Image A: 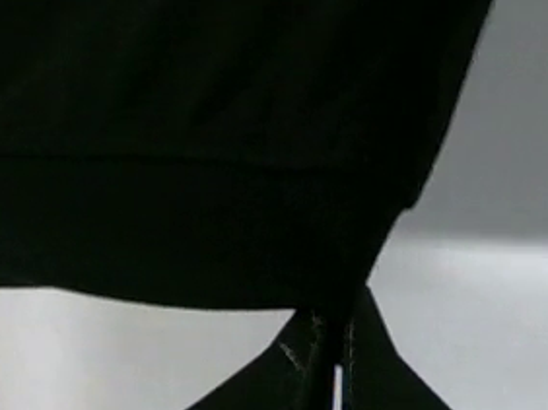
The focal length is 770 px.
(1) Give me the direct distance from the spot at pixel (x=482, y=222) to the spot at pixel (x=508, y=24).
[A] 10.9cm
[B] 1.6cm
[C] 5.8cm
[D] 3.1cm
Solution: [A]
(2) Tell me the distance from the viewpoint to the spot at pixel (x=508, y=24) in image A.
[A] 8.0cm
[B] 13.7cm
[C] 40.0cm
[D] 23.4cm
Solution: [C]
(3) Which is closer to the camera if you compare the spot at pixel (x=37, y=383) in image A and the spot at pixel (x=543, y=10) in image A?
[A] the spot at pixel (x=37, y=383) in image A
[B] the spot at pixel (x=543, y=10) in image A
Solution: [B]
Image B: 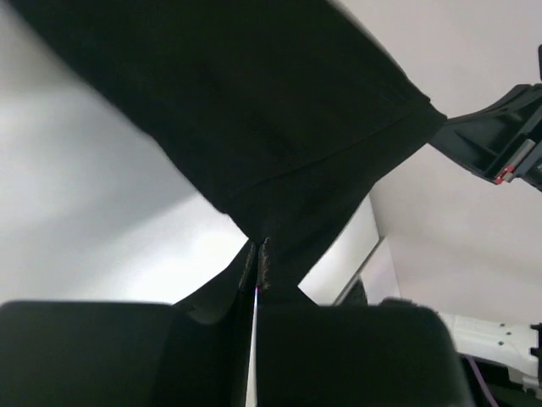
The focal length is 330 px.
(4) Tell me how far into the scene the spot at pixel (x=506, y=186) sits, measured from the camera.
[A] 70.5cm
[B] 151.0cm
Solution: [A]
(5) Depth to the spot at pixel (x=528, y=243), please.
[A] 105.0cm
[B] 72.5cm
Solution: [B]
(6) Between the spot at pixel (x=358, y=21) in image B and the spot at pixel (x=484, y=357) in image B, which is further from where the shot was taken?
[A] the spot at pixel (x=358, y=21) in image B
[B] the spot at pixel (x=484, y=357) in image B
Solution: [A]
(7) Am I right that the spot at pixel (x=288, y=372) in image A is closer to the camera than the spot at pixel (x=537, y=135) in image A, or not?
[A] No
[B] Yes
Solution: [B]
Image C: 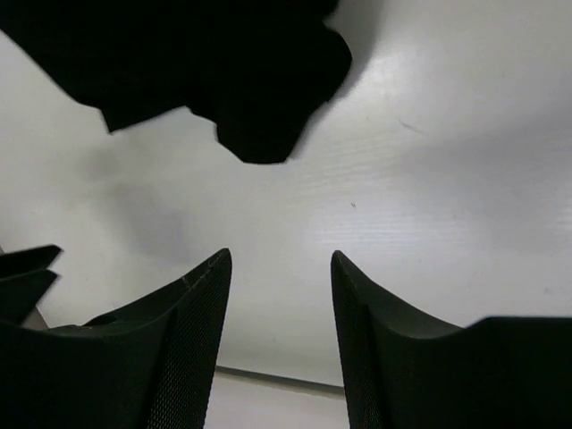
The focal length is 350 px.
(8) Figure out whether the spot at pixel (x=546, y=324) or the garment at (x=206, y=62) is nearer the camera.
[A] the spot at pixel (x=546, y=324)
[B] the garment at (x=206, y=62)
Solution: [A]
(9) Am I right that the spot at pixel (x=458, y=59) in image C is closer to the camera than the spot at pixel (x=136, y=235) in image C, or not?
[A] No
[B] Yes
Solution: [B]
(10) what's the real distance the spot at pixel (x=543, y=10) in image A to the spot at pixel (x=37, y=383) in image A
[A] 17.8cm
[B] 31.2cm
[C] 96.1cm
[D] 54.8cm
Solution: [D]
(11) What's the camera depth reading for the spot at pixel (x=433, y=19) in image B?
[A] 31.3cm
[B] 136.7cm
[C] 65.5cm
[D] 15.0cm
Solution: [C]
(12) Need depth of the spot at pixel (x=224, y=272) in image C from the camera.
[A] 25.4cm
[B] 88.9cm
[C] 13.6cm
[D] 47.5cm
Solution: [C]
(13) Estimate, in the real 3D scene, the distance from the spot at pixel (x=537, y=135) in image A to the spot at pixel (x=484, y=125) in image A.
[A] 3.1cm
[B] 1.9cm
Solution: [A]
